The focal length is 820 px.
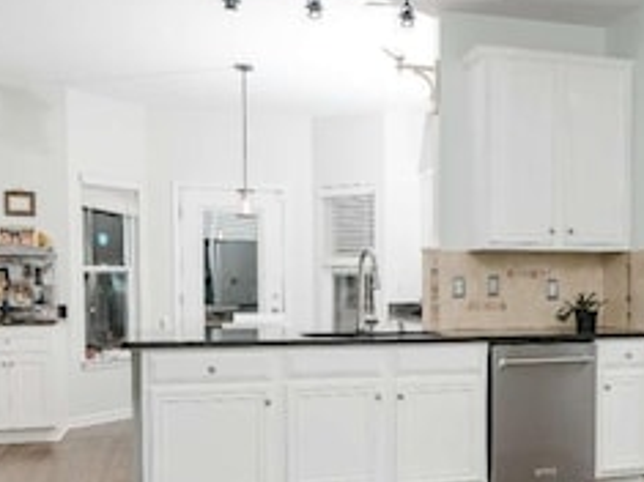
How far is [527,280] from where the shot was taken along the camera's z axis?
16.3 feet

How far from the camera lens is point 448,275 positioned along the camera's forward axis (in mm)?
4863

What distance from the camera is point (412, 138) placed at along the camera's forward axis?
7.40m

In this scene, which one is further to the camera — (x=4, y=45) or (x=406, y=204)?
(x=406, y=204)

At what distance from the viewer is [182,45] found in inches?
230

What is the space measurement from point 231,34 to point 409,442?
2.87 m

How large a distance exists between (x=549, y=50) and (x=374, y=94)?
215cm

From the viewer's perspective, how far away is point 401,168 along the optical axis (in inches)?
290

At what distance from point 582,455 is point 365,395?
4.20 feet

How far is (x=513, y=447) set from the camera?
426cm

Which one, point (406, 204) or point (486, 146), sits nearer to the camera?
point (486, 146)

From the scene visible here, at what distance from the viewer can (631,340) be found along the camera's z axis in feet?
14.5

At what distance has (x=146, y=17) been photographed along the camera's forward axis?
530cm

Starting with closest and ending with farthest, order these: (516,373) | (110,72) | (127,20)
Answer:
(516,373)
(127,20)
(110,72)

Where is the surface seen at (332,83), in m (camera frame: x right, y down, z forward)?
(0.14, -1.20, 6.63)

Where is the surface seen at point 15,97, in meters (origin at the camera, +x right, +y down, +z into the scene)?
(-2.29, -1.07, 7.03)

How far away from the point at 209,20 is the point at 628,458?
11.8 ft

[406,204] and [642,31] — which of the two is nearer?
[642,31]

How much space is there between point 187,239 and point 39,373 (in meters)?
1.73

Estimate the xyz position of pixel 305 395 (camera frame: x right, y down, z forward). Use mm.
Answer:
(-61, 780, 4109)

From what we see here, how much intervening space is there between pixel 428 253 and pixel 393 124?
2.71 m

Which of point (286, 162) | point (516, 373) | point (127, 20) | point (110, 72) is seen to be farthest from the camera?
point (286, 162)

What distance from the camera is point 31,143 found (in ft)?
23.0
